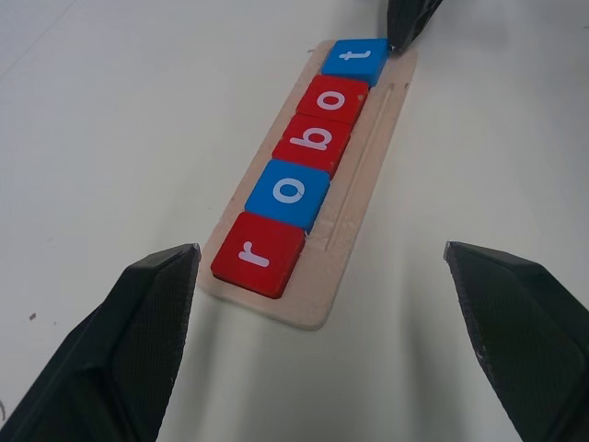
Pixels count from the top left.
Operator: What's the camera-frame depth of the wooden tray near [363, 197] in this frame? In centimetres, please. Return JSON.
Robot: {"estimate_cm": 17.1}
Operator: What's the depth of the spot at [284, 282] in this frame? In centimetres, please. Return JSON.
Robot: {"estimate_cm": 14.5}
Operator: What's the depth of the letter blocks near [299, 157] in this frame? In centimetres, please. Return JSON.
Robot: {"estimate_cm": 17.1}
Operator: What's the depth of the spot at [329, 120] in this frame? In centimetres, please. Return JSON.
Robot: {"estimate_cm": 18.1}
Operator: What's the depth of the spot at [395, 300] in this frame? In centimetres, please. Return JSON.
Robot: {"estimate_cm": 14.8}
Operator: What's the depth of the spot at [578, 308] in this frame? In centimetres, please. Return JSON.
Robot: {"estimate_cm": 6.6}
